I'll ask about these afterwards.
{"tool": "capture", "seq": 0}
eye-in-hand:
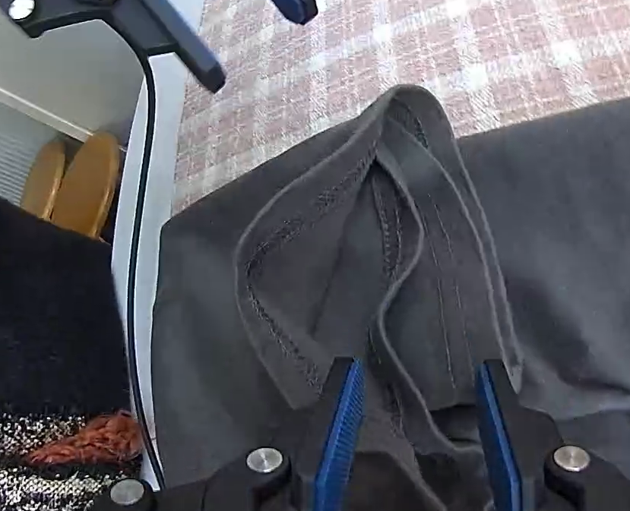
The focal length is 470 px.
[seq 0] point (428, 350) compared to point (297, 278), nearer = point (428, 350)
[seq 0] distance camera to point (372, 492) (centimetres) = 15.1
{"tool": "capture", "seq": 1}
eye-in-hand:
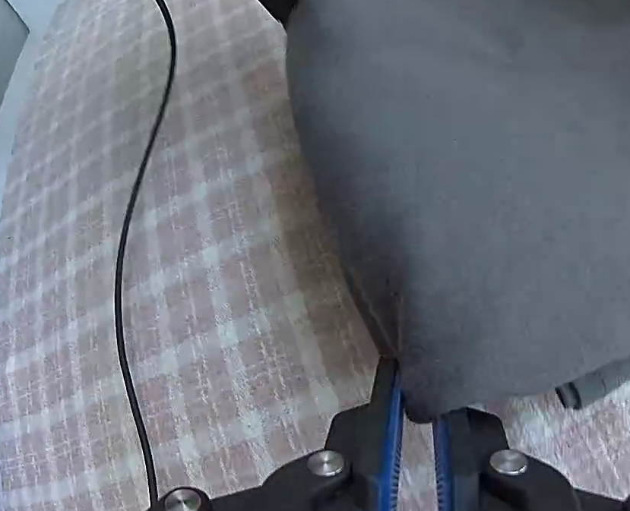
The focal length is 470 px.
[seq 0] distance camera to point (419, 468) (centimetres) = 14.8
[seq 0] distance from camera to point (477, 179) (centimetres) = 15.8
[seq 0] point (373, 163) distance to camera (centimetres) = 17.8
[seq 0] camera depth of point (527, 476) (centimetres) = 6.9
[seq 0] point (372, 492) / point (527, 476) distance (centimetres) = 9.5
